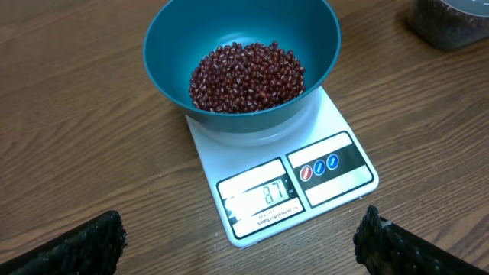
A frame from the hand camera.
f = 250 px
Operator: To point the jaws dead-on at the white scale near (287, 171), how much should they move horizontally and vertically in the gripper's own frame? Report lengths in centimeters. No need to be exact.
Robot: Shift 4 cm to the right and 6 cm down.
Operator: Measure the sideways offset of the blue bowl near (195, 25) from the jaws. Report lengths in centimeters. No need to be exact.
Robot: Around 5 cm to the left.
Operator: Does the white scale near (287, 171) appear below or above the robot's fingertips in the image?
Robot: The white scale near (287, 171) appears above the robot's fingertips in the image.
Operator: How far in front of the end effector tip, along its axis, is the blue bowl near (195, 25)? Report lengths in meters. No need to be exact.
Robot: 0.22 m.
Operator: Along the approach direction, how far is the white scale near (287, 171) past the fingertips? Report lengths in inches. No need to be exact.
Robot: About 5 in.
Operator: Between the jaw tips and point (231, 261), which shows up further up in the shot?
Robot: The jaw tips are further up in the shot.
